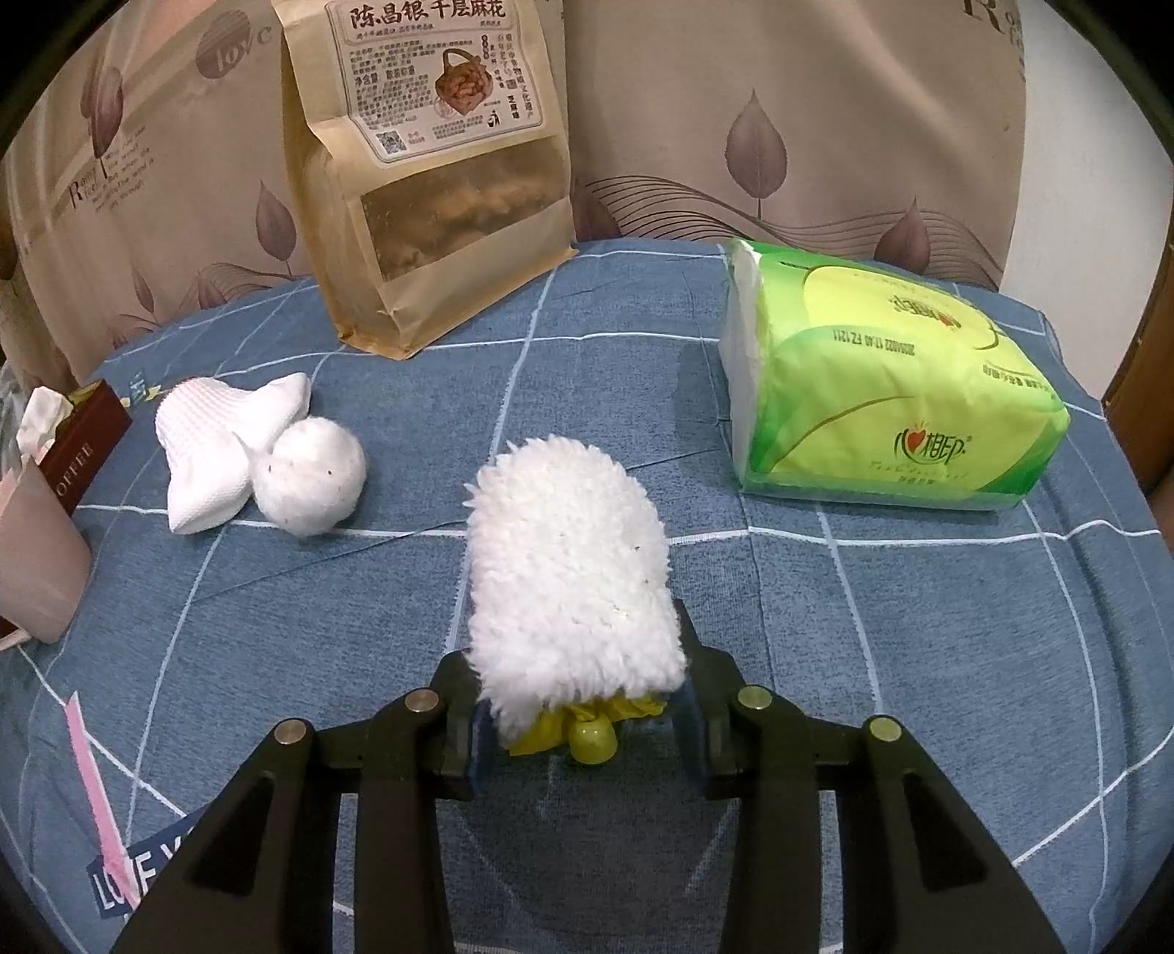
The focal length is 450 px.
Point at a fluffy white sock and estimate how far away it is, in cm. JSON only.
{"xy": [569, 566], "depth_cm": 8.9}
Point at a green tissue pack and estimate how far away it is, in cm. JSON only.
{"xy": [881, 397], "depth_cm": 11.2}
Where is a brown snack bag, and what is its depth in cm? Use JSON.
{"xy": [426, 169], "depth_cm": 17.7}
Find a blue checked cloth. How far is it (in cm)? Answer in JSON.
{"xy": [918, 624], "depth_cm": 11.6}
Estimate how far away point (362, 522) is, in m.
0.155
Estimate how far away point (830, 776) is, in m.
0.063
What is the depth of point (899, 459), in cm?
12.3
